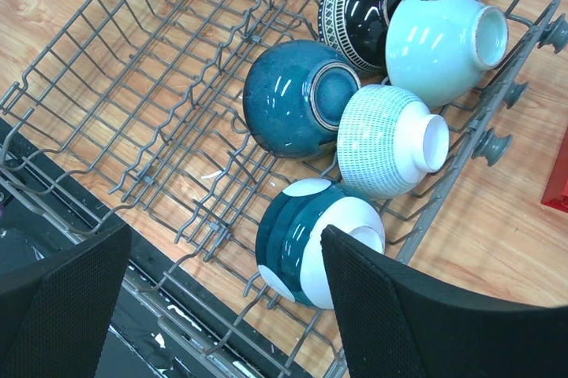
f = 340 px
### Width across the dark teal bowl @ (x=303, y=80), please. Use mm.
Approx. 94 mm

